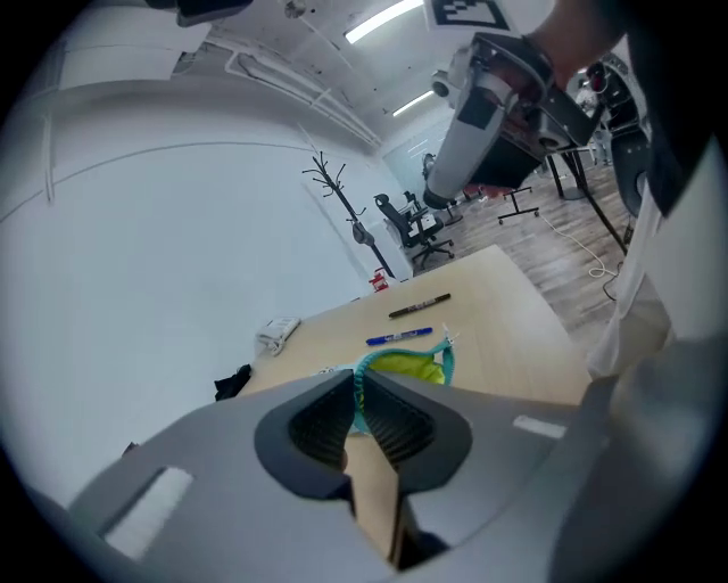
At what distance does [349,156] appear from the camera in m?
2.844

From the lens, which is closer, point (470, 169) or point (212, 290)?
point (470, 169)

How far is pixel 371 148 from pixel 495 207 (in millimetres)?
3668

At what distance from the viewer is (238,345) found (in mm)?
686

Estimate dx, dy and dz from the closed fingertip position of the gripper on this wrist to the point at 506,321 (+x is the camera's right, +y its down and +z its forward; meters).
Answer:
(0.204, -0.005, 0.092)

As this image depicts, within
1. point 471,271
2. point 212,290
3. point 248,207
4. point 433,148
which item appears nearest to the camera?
point 471,271

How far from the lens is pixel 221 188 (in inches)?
32.12

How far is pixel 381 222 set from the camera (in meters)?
2.000

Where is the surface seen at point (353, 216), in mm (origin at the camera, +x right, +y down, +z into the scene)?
(-70, -688, 1574)

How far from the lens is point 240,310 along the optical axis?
75.1cm

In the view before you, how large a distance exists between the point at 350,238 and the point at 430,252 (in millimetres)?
1204

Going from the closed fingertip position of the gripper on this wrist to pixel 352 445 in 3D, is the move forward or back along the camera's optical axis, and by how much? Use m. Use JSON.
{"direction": "forward", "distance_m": 0.072}

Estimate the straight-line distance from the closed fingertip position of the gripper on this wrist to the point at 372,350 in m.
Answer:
0.240

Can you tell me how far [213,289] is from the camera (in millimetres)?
670

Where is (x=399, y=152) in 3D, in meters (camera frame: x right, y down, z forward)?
(1.106, -3.832, 4.004)

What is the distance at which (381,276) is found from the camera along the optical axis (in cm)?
141.6

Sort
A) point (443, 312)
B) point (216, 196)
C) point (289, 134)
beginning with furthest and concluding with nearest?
1. point (289, 134)
2. point (216, 196)
3. point (443, 312)

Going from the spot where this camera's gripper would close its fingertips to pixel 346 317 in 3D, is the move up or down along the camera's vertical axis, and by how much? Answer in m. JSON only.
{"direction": "down", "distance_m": 0.039}

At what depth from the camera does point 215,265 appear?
2.319ft

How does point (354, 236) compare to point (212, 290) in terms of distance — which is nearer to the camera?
point (212, 290)

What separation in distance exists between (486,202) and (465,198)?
1017 mm

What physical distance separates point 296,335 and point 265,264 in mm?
529

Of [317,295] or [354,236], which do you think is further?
[354,236]

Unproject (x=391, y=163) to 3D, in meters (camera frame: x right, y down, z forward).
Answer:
(0.894, -3.555, 4.200)

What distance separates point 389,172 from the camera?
4314mm

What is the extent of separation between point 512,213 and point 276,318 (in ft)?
9.981

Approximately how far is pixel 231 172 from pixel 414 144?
194.91 inches
